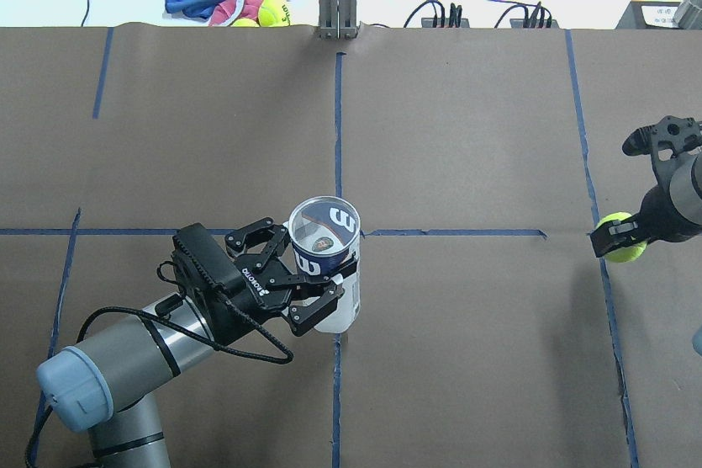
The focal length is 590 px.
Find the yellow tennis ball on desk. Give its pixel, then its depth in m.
(270, 13), 1.115 m
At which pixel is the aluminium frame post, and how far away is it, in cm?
(338, 18), 99.2 cm
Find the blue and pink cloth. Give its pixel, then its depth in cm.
(219, 11), 116.9 cm
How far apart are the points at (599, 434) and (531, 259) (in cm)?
26.8
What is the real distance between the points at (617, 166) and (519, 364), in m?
0.376
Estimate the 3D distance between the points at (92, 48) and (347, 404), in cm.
76.2
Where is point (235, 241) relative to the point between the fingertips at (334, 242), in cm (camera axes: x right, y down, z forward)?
-10.8, 0.2, -2.6
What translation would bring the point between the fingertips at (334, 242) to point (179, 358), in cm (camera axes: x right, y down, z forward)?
-14.6, 12.2, -10.7
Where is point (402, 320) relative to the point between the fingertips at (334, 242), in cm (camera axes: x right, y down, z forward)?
9.3, 9.4, 17.6
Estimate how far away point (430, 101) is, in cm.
98.5
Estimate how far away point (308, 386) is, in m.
0.816
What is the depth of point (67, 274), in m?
0.864
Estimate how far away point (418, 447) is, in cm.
78.8
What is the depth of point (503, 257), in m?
0.886
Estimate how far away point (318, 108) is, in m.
0.980
